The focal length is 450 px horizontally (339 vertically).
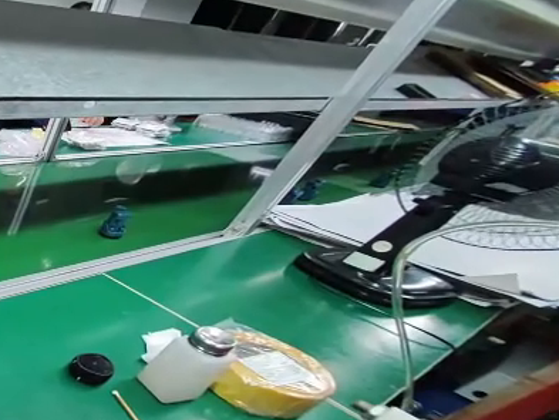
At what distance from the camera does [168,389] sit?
580 mm

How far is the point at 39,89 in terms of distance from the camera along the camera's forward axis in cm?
55.1

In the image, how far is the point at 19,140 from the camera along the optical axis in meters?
1.40

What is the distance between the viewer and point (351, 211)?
157.1cm

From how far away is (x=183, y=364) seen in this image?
1.858 feet

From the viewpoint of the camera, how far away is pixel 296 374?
69.2 cm

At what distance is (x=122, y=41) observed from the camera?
2.693ft
